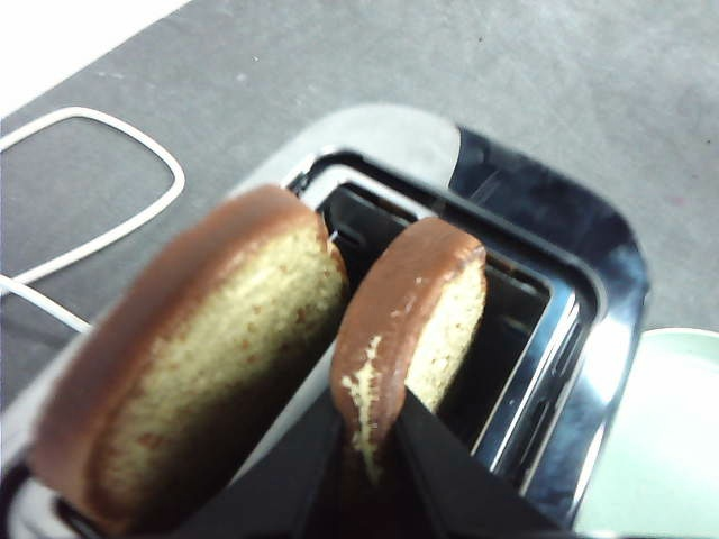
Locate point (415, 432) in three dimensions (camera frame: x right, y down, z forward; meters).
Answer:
(0.009, 0.030, 0.093)

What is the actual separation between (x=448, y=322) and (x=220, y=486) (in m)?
0.10

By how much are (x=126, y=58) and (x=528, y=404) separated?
53.4 centimetres

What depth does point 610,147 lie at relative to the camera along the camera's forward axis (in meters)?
0.48

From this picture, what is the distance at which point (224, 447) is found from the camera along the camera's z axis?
6.48 inches

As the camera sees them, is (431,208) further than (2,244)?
No

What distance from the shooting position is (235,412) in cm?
16.2

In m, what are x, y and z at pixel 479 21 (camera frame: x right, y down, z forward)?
(0.126, -0.283, 0.583)

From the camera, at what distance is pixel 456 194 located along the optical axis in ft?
0.64

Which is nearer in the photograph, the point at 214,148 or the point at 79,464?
the point at 79,464

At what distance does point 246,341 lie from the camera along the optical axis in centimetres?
15.1

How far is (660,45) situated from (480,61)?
0.21m

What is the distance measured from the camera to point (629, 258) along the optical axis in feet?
0.61

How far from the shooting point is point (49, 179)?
0.43m

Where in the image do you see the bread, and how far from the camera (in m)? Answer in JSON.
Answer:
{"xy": [410, 326], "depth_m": 0.110}

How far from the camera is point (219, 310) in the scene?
131mm

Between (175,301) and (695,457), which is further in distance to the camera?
(695,457)

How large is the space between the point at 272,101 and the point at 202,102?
0.07 m
